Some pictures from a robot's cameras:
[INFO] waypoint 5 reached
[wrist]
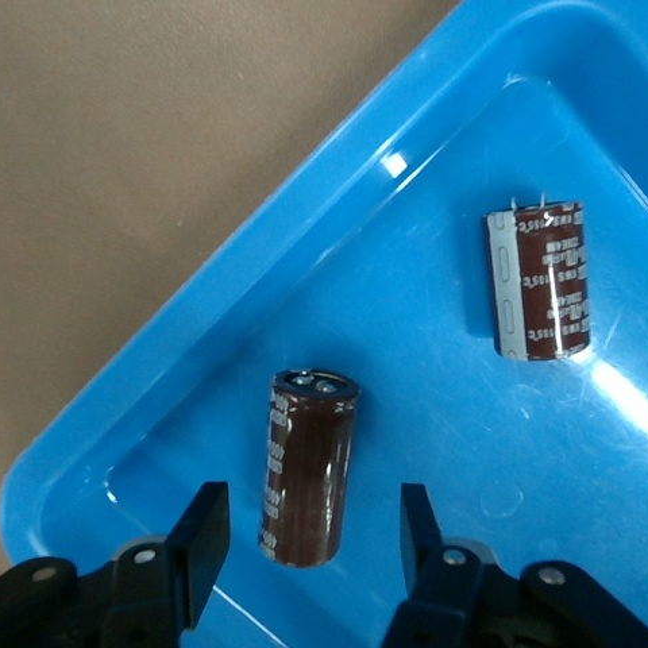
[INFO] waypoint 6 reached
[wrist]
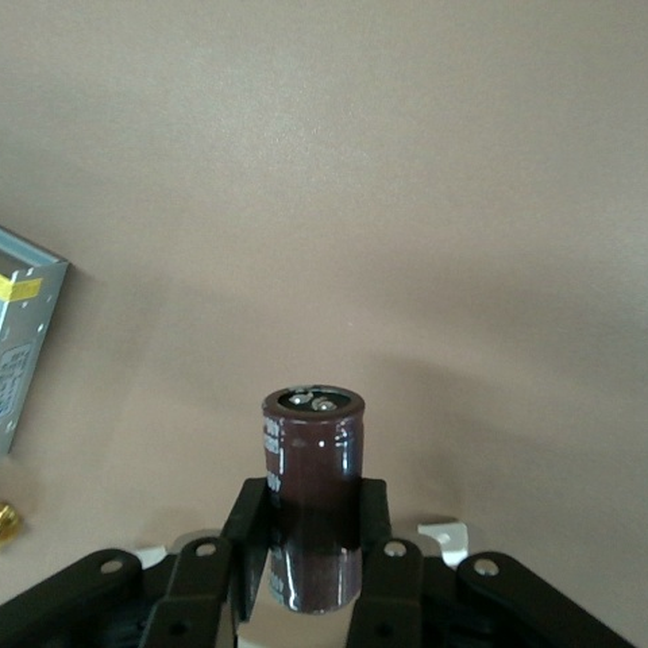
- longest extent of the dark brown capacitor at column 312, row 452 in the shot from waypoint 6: 67 mm.
